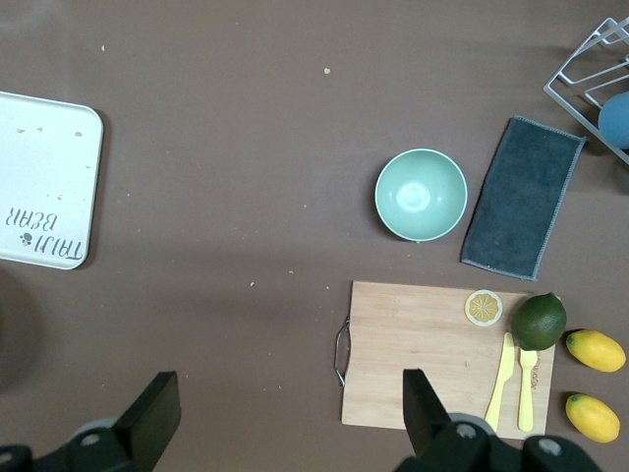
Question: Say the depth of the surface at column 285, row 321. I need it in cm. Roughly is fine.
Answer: roughly 62 cm

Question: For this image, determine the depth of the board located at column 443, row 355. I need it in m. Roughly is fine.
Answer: roughly 0.60 m

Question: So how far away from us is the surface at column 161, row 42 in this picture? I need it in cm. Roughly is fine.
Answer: roughly 59 cm

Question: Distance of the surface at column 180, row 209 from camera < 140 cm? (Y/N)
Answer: Y

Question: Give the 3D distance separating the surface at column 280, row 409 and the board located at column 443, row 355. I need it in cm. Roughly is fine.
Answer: roughly 28 cm

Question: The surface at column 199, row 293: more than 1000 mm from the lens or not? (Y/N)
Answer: N

